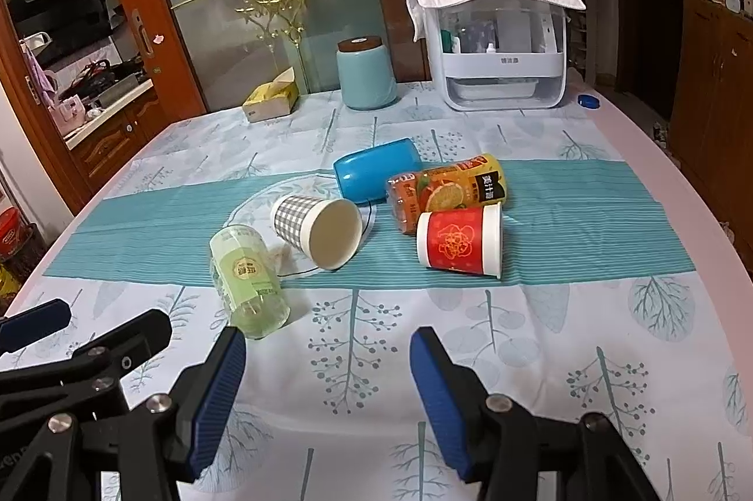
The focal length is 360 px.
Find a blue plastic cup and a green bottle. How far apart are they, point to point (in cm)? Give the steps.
Blue plastic cup: pixel (376, 168), depth ~ 40.8 cm
Green bottle: pixel (247, 281), depth ~ 30.5 cm
Gap across the image ~ 17.5 cm
Depth gap = 40.8 - 30.5 = 10.3 cm
Total distance = sqrt(gap across the image**2 + depth gap**2) = sqrt(17.5**2 + 10.3**2) = 20.3 cm
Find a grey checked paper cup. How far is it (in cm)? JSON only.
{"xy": [315, 230], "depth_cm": 33.8}
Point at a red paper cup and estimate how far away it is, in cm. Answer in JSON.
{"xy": [460, 244], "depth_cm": 29.5}
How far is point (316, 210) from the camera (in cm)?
34.0
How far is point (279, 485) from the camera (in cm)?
21.8
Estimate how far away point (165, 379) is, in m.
0.307
